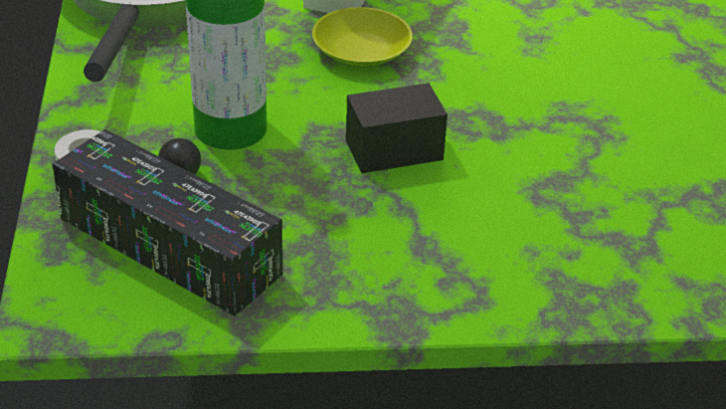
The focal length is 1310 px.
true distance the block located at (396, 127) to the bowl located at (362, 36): 0.25 m
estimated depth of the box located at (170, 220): 1.16 m
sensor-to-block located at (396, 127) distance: 1.31 m
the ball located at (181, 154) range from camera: 1.28 m
